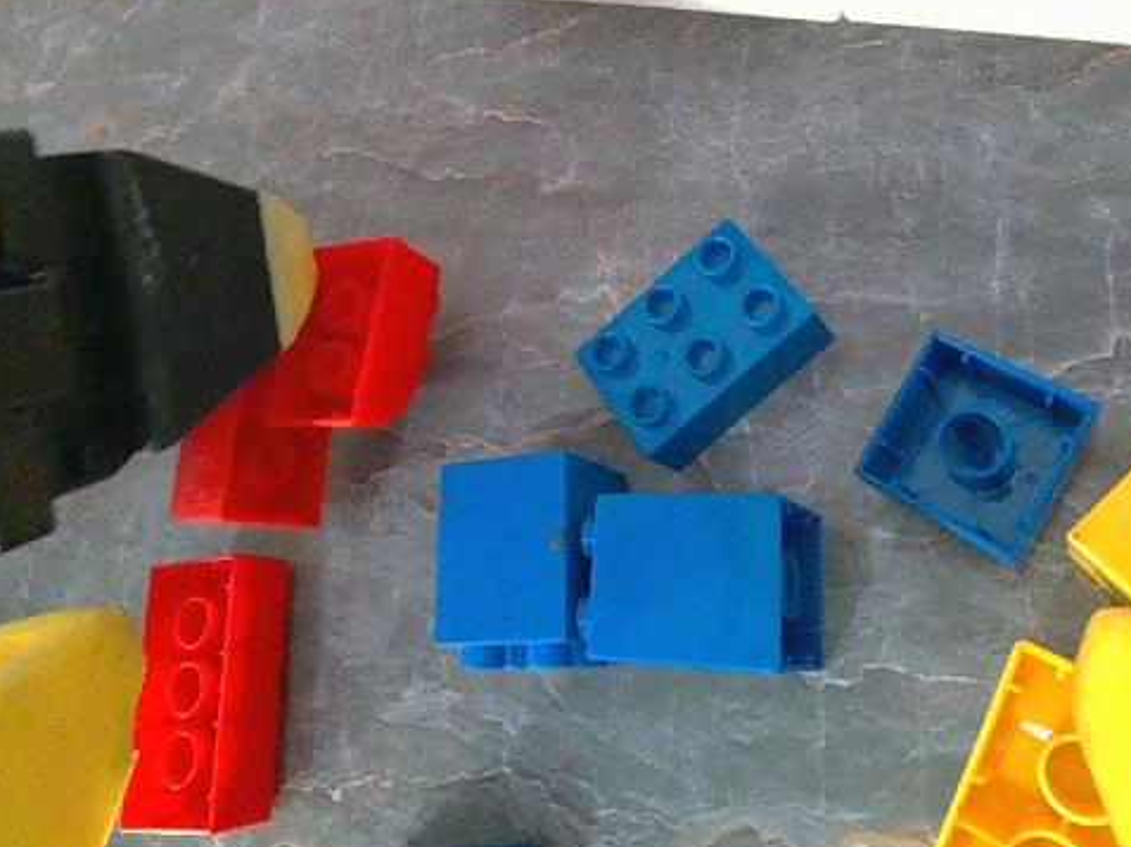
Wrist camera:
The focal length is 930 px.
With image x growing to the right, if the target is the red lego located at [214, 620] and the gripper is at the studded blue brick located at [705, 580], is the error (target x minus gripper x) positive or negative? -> negative
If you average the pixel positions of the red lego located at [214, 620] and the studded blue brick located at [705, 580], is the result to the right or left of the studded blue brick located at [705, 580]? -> left
